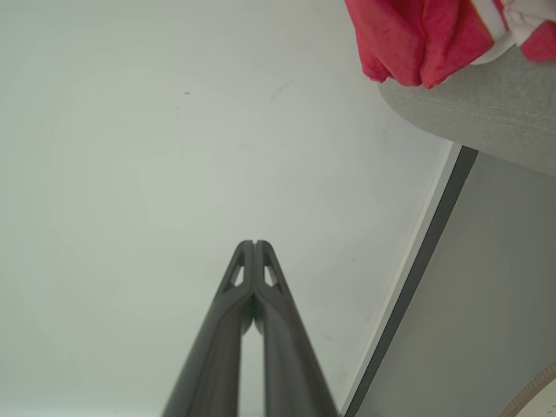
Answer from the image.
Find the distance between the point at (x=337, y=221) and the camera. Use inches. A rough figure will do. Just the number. 26
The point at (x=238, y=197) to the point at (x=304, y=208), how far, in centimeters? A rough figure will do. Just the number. 15
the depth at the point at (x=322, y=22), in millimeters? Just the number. 502
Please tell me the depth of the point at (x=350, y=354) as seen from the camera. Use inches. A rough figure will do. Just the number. 34
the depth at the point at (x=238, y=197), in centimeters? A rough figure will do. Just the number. 60
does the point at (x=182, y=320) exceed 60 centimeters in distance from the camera yes
